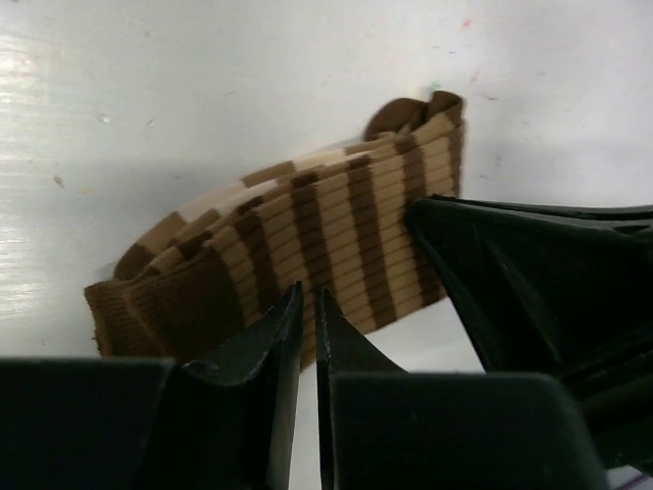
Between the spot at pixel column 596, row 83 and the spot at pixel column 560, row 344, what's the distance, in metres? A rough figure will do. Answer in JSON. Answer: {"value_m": 0.25}
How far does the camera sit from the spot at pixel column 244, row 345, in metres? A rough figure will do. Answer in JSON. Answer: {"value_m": 0.09}
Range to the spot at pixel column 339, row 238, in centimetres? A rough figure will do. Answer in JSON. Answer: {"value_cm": 16}
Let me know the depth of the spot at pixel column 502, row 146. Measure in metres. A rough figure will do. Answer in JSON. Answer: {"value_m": 0.24}
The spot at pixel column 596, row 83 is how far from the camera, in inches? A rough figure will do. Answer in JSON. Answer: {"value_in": 11}
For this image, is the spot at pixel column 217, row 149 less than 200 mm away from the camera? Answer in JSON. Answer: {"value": true}
